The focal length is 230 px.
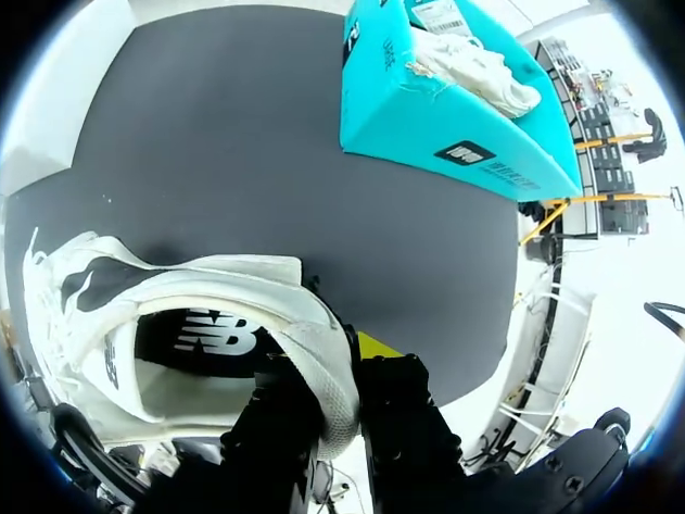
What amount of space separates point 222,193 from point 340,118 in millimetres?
164

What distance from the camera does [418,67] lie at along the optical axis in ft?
0.328

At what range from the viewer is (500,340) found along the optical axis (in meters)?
0.384

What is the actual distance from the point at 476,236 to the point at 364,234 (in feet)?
0.658

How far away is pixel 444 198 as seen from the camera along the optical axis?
0.983ft

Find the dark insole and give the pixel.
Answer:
[202, 343]

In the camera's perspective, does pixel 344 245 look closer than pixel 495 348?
Yes

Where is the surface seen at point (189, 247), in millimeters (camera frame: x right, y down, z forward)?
(-162, -9, 204)

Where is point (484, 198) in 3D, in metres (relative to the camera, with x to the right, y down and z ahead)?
(0.243, -0.099, 0.330)

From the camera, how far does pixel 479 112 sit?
0.127m

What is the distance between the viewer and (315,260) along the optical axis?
9.77 inches

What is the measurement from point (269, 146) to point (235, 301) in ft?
0.682

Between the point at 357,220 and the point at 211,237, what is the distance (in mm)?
163

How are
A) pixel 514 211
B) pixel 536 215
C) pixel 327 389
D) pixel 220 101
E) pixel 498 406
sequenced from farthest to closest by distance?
1. pixel 498 406
2. pixel 536 215
3. pixel 514 211
4. pixel 220 101
5. pixel 327 389

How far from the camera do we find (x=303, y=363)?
0.224ft

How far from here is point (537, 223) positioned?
65.76 inches

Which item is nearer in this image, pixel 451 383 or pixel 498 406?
pixel 451 383

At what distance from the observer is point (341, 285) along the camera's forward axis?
0.852 feet
